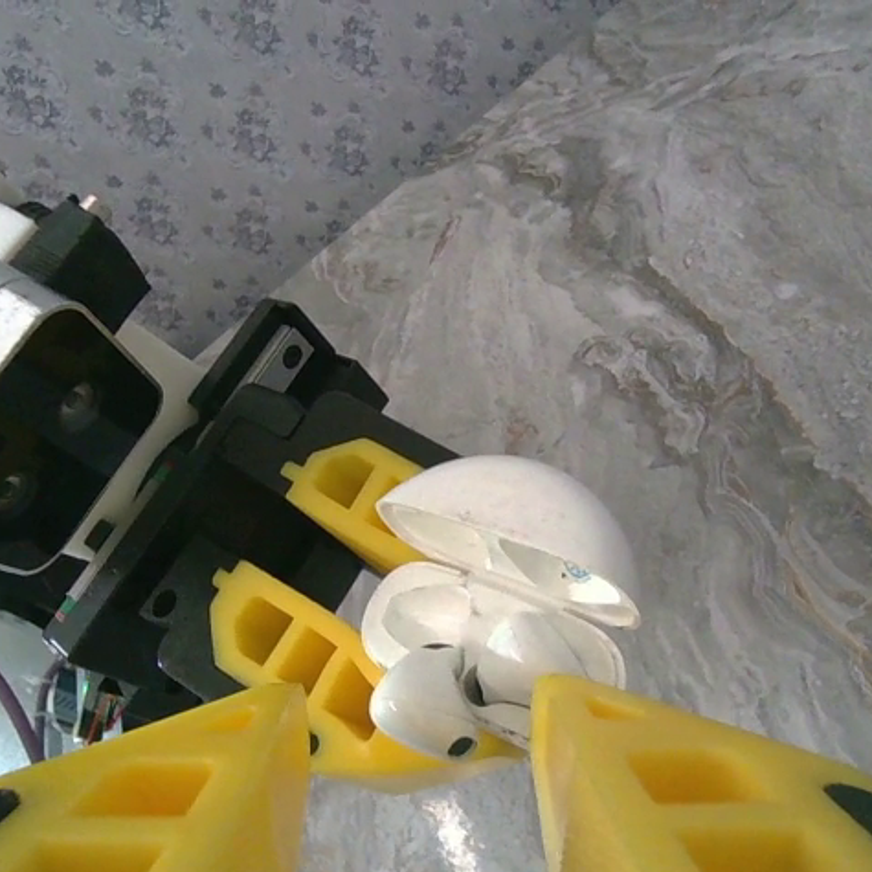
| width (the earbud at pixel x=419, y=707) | 0.6 in |
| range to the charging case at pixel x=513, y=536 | 4.1 in |
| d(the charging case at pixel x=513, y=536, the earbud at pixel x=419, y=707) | 1.1 in |
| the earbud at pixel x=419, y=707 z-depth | 4.1 in |
